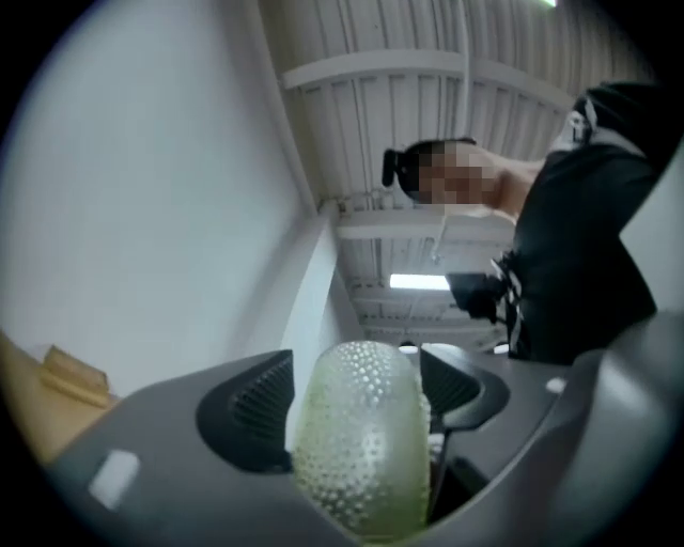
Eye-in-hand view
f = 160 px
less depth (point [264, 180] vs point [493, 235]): Point [264, 180].
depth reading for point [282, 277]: 1.19m.
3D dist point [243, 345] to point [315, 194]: 1.48m.
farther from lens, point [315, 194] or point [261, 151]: Point [315, 194].
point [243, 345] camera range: 0.84m.
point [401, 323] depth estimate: 4.05m.
